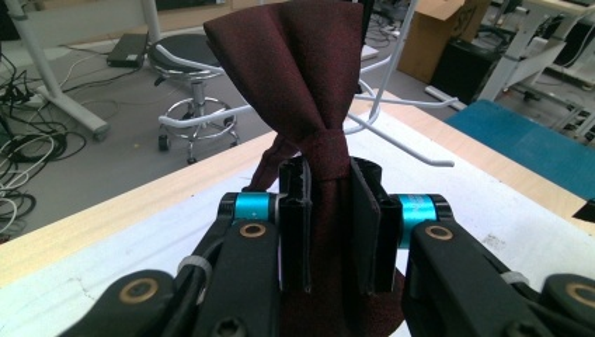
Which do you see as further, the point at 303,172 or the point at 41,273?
the point at 41,273

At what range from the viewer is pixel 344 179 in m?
0.090

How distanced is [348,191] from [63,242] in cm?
39.4

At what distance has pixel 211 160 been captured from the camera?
475 mm

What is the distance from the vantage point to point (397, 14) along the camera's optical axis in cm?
301.9

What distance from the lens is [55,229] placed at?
361mm

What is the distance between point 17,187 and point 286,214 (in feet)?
5.104

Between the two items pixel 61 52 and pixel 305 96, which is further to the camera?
pixel 61 52

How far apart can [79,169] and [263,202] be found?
1513 millimetres

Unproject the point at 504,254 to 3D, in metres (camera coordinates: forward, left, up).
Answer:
(0.381, -0.261, -0.109)

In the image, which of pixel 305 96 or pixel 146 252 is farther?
pixel 146 252

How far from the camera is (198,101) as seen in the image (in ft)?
4.402

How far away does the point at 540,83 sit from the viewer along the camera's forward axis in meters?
2.349

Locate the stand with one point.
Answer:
[392, 136]

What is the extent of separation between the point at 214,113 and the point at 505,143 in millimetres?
1360

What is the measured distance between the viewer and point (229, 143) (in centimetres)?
150.5

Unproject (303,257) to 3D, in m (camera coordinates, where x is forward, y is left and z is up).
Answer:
(0.077, -0.002, -0.022)

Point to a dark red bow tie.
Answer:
[309,91]

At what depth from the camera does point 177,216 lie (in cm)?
36.9
